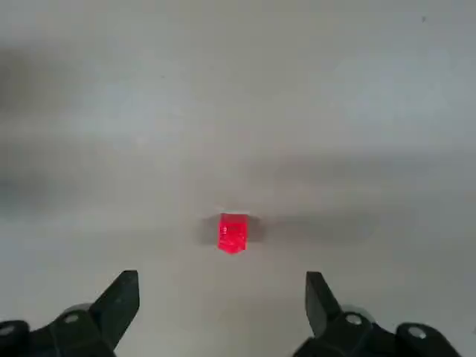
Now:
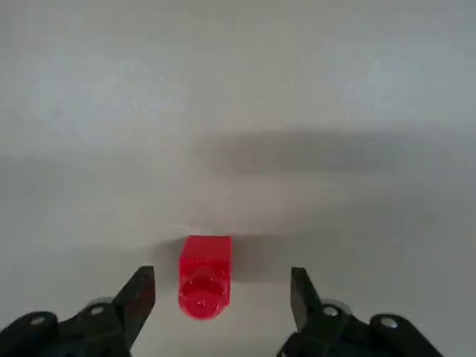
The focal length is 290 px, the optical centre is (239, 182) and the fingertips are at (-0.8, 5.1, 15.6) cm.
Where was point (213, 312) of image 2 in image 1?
[240, 249]
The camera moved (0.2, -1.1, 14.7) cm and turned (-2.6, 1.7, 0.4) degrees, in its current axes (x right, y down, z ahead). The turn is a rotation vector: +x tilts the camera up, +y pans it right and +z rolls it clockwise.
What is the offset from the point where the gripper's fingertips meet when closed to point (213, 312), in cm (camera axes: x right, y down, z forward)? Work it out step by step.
In image 1: (240, 249)
Lens distortion: small
Without the rotation = (240, 249) rotated by (2.6, -1.7, -0.4) degrees = (232, 235)
Parallax in y = 235 − 312 = -77 px
Pixels from centre = 235 − 182 = 53 px
Depth = (focal length × move down − pixels from centre × move ahead) ÷ parallax = (290 × (-1.1) − 53 × 14.7) ÷ (-77) = (-319 − 779.1) ÷ (-77) = -1098.1 ÷ (-77) = 14.3 cm
Right of the camera = (x − centre x) × depth ÷ focal length = (213 − 239) × 14.3 ÷ 290 = -1.3 cm
Down from the camera = (y − centre y) × depth ÷ focal length = (312 − 182) × 14.3 ÷ 290 = 6.4 cm
Offset = (right, down, depth) − fingertips = (-1.3, 6.4, 14.3) − (-0.8, 5.1, 15.6) = (-0.5, 1.3, -1.3) cm
Is that point where the fingertips would close? maybe
